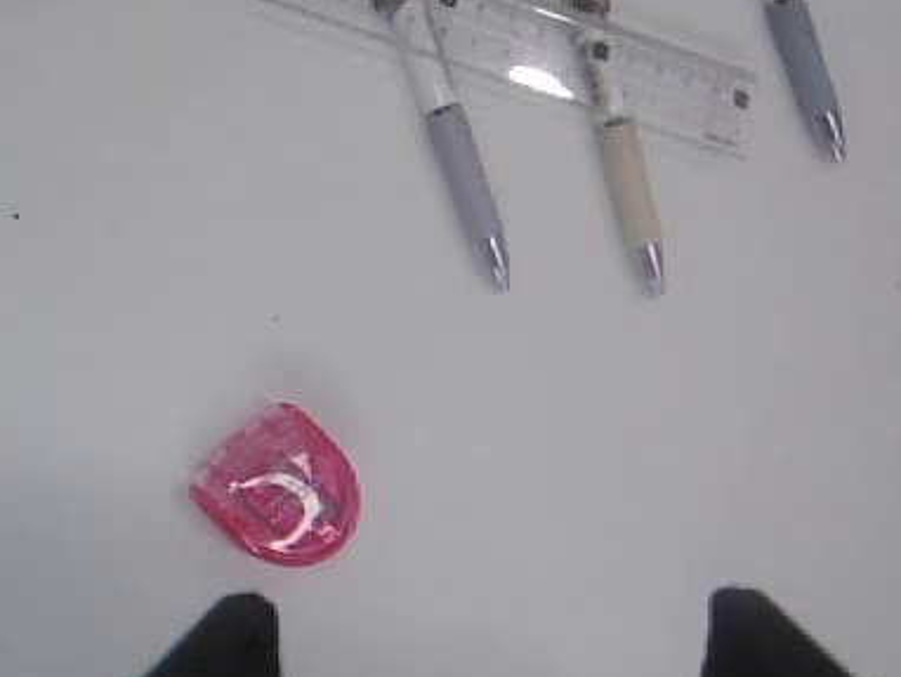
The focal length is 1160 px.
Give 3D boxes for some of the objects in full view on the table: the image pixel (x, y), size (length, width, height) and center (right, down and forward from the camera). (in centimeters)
1. pink correction tape: [279, 487], [4.0, 3.5, 1.8], [-4.5, 4.1, 31.3] cm

